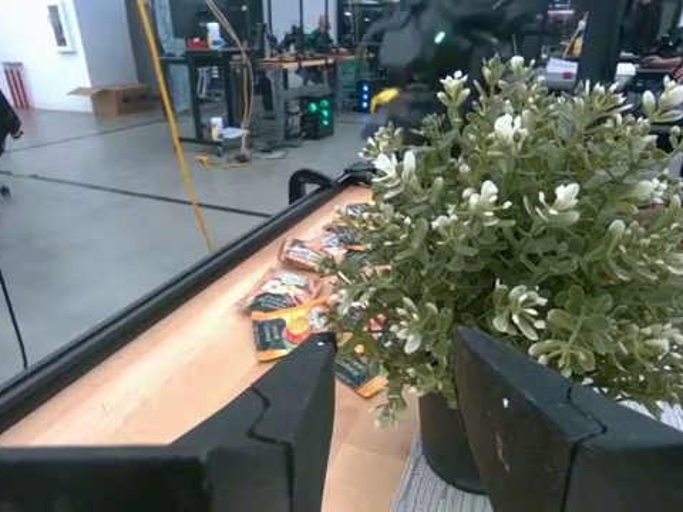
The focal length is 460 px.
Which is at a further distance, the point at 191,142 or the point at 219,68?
the point at 191,142

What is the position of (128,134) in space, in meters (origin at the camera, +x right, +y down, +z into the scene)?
(-2.320, -1.326, 5.038)

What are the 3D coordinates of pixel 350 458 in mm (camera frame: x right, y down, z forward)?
(6, 126, 284)

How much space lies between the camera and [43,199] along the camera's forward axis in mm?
3205

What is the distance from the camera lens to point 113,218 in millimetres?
2872

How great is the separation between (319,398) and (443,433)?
0.660 ft

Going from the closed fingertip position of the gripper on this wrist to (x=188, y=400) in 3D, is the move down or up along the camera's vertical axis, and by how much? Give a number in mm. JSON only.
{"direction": "down", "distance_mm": 84}

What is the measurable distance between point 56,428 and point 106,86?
634.3 centimetres

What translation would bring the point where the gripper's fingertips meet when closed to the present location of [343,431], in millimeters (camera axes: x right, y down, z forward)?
(-10, 96, 195)

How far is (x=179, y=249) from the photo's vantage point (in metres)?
2.461

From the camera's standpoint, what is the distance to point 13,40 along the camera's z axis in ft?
17.892

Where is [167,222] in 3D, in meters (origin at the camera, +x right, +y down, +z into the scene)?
(-1.063, -0.203, 2.819)

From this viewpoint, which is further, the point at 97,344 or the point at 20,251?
the point at 20,251

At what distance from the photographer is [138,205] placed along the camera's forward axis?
308.2 cm

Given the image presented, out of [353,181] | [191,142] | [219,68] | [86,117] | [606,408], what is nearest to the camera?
[606,408]

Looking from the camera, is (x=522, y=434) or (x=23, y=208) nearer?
(x=522, y=434)

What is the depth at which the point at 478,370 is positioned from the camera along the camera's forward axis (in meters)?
0.085

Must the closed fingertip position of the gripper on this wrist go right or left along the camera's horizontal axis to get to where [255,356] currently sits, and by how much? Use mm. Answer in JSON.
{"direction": "left", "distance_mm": 82}

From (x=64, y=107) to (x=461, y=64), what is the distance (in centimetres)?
656.7

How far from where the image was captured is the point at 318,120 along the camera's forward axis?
15.176 feet

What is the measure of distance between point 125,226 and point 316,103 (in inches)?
99.36

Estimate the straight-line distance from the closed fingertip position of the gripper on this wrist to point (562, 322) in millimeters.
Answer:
77

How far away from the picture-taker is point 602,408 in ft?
0.208

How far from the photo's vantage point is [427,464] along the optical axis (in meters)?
0.278

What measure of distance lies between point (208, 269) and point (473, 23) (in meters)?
0.379

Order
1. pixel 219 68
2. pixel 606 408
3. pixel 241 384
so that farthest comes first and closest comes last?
pixel 219 68
pixel 241 384
pixel 606 408

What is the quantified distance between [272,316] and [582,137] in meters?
0.307
